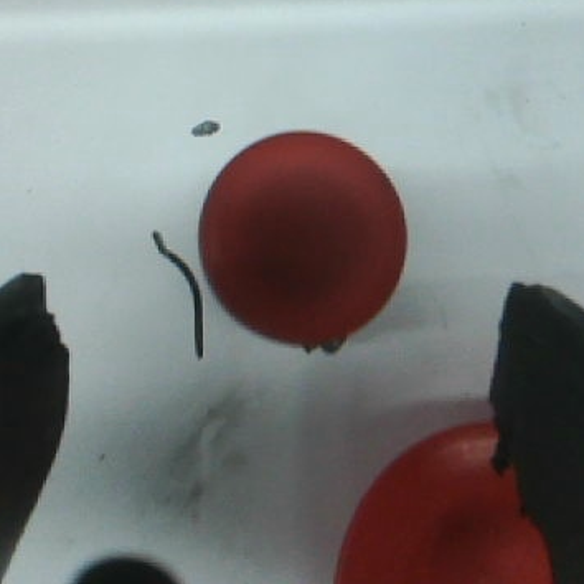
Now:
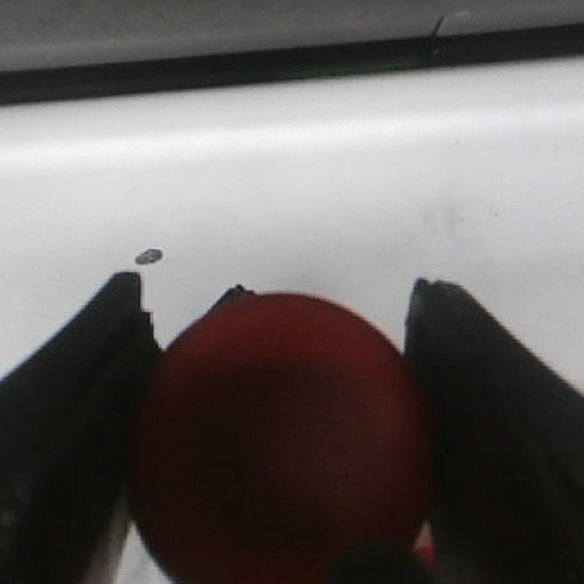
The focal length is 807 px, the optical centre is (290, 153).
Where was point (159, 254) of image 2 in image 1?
[216, 126]
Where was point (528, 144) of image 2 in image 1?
out of view
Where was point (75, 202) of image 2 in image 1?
[133, 73]
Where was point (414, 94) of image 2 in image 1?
out of view
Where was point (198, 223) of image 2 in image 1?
[257, 98]
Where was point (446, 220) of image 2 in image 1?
[510, 102]
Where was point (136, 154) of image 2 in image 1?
[195, 28]
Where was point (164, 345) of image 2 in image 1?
hidden
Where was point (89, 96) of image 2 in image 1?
out of view
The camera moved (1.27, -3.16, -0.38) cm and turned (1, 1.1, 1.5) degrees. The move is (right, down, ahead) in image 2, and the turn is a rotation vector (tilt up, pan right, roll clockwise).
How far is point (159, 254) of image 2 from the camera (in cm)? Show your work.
In image 1: (216, 126)
Lens distortion: small
Corrected for the turn = (216, 126) rotated by (-1, -1.1, -1.5) degrees = (200, 142)
Shift in y = 142 - 254 = -112 px
Pixels from centre = 142 - 153 = -11 px
Depth = (focal length * move down - pixels from centre * move ahead) / shift = (807 * (-3.16) - (-11) * (-0.38)) / (-112) = (-2550.12 - 4.18) / (-112) = -2554.3 / (-112) = 22.8 cm
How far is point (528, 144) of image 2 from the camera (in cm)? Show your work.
In image 1: out of view, so can't triangulate
Depth by eye: about 24.2 cm
